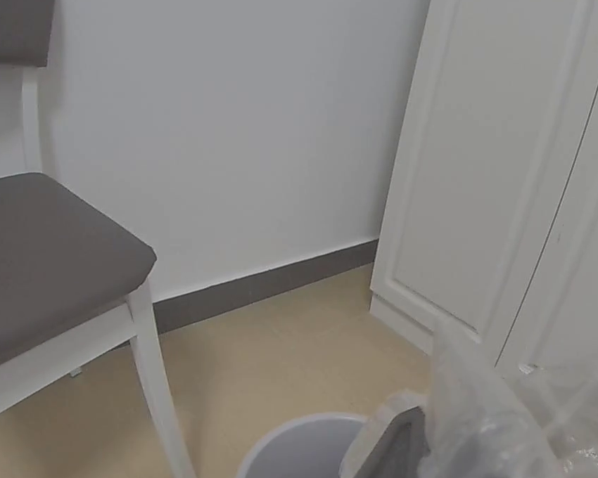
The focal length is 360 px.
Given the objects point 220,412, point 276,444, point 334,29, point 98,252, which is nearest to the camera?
point 98,252

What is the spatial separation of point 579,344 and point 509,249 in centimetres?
23.4

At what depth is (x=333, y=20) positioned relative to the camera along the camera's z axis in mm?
792

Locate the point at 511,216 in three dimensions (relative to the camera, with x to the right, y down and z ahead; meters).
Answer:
(0.392, -0.042, 0.601)

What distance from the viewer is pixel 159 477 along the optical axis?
57.7 cm

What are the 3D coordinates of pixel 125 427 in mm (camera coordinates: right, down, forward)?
(-350, 348, 660)

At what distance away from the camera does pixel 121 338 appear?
0.387m

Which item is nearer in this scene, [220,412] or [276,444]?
[276,444]

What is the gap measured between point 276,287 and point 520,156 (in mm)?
742

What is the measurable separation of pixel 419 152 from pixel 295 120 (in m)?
0.310

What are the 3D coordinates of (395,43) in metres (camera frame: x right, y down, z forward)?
(0.241, -0.550, 0.919)

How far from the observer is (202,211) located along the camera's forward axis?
0.847m

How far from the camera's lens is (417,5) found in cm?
88.9

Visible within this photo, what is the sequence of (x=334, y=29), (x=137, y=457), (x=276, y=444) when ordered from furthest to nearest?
1. (x=334, y=29)
2. (x=137, y=457)
3. (x=276, y=444)

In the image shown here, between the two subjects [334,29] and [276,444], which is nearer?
[276,444]

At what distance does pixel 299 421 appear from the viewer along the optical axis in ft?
1.412

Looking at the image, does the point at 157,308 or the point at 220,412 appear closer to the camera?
the point at 220,412

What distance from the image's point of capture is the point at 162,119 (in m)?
0.705

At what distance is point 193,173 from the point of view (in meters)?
0.794

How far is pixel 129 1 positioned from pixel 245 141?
372 mm

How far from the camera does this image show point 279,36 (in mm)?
748

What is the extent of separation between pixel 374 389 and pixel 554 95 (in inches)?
27.94

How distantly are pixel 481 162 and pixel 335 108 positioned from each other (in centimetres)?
43.2
